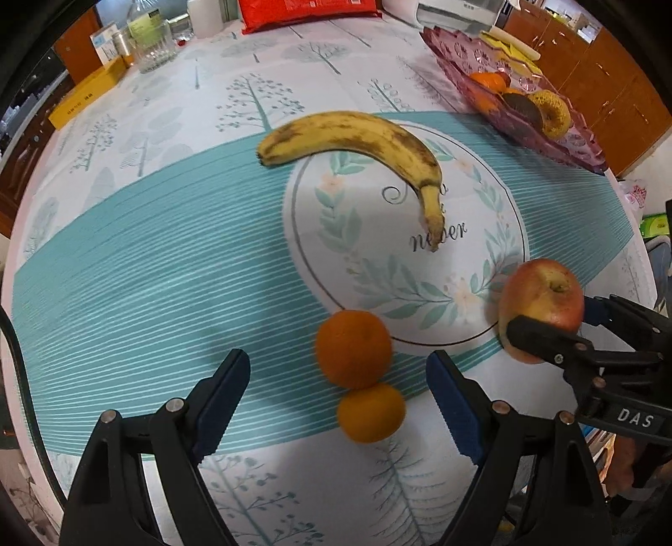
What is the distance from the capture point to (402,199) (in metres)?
0.177

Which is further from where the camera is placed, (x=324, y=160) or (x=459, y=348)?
(x=324, y=160)

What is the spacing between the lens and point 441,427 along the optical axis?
0.136 metres

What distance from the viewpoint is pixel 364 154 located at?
0.615 ft

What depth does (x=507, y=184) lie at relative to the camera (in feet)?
0.640

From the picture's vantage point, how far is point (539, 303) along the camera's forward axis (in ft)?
0.359

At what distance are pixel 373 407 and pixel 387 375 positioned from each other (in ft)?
0.113

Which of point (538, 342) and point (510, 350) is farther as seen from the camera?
point (510, 350)

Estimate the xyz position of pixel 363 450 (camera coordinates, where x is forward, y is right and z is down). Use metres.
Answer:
(0.130, 0.017, 0.099)

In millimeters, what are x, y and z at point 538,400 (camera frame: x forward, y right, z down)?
(142, 162, 92)

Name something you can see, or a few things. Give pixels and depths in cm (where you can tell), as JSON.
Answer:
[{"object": "pink glass dish", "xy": [558, 147]}, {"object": "spotted banana", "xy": [357, 134], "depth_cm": 16.2}, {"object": "red packet", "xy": [311, 13]}, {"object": "glass jar", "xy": [153, 45]}, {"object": "yellow box", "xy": [84, 100]}]

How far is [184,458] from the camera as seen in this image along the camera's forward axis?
0.048 m

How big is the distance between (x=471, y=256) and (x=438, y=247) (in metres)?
0.027

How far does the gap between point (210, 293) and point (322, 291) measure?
7.1 cm

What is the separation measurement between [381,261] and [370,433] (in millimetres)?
103

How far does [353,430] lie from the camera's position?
112mm

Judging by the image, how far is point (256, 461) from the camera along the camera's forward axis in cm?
12.4

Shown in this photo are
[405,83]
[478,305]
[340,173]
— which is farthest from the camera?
[405,83]
